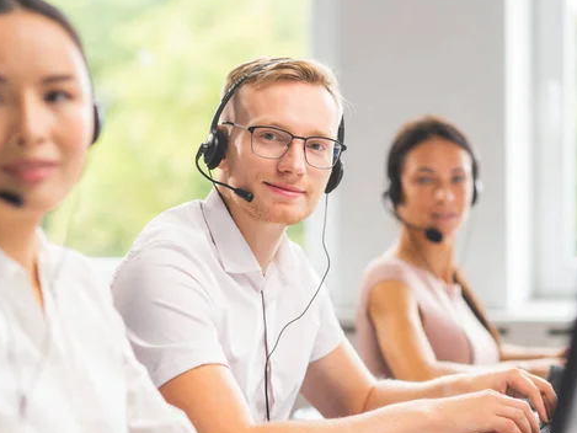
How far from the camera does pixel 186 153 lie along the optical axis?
364 cm

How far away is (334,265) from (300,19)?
0.94 metres

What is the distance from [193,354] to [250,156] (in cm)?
37

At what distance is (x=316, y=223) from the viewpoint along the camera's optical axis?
3.53m

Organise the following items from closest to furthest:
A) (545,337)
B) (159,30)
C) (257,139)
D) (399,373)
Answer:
(257,139)
(399,373)
(545,337)
(159,30)

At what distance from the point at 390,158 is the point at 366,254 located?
0.77 metres

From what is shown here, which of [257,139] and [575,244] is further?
[575,244]

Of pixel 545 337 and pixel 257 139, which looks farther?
pixel 545 337

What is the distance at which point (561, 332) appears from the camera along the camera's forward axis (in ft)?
10.1

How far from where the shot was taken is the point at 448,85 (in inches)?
127

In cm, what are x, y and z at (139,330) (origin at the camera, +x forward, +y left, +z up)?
(137, 21, -16)

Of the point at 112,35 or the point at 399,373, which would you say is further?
the point at 112,35

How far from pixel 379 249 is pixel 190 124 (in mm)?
892

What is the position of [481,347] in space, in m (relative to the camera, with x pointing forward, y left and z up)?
(2.47, -0.50, -0.34)

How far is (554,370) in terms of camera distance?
70.0 inches

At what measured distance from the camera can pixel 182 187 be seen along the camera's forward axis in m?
3.66

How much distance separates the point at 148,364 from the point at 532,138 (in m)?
2.57

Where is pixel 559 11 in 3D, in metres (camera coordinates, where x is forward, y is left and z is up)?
(3.55, -1.00, 0.76)

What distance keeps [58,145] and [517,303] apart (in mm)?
2625

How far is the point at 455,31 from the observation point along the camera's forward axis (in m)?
3.24

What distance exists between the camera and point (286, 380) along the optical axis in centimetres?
165

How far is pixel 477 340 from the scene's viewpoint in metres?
2.48

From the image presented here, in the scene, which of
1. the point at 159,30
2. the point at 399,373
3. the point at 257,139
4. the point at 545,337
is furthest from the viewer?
the point at 159,30
